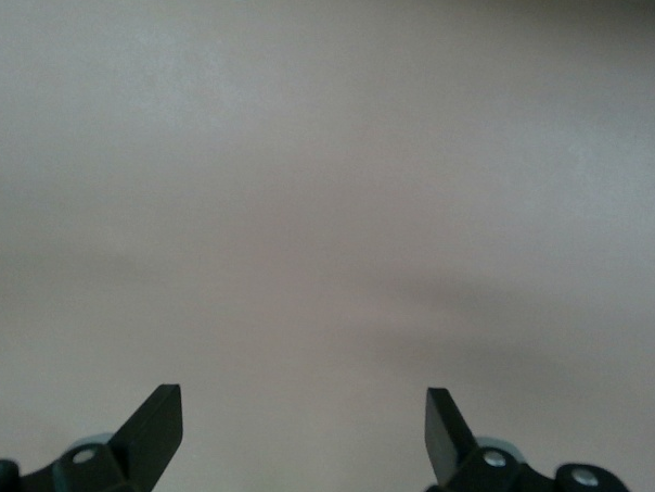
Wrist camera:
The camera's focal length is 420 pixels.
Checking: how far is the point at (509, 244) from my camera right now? 0.56 m
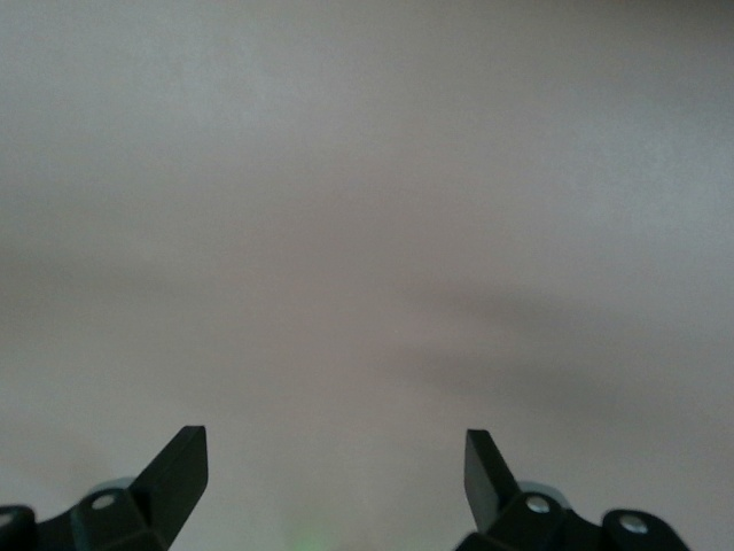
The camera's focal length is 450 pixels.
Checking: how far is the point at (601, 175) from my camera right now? 0.51 m
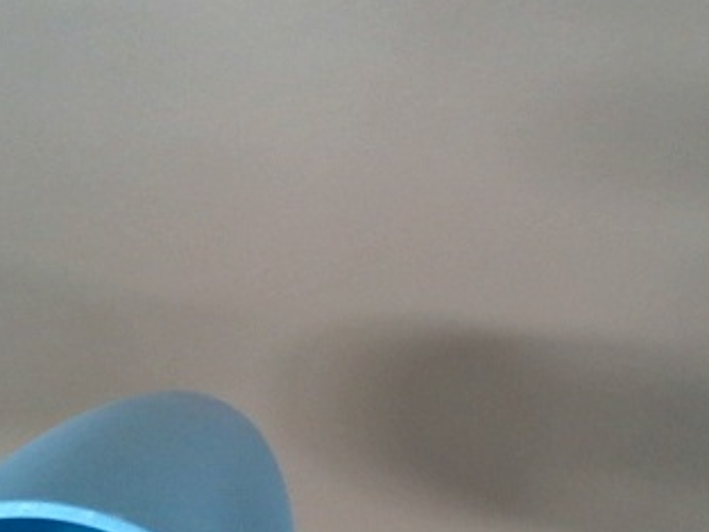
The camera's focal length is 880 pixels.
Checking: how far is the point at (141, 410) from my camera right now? 0.18 m
